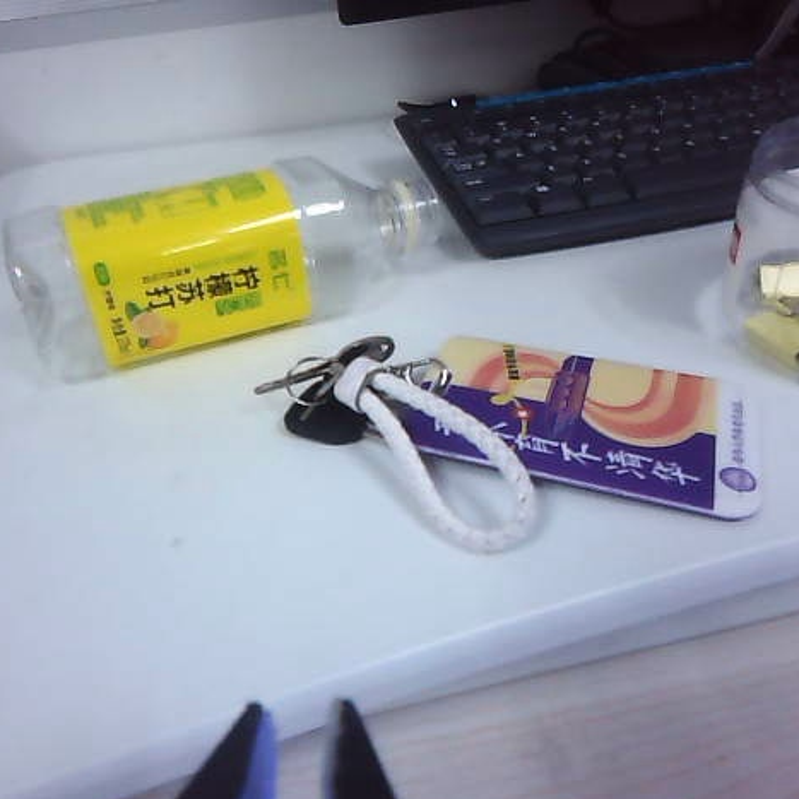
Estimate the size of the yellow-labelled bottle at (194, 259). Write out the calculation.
Real size ≈ 17.4 cm
Opposite edges: (22, 304), (436, 198)
Size in the image = √((436 − 22)² + (304 − 198)²) = 427 px
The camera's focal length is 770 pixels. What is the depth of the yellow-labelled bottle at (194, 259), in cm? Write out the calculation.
Depth = focal length × real size / size in the image = 770 × 17.4 / 427 = 31.4 cm
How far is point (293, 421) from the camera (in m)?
0.27
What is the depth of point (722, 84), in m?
0.46
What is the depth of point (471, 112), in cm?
45.2
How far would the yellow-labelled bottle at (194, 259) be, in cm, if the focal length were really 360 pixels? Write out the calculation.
Depth = focal length × real size / size in the image = 360 × 17.4 / 427 = 14.7 cm
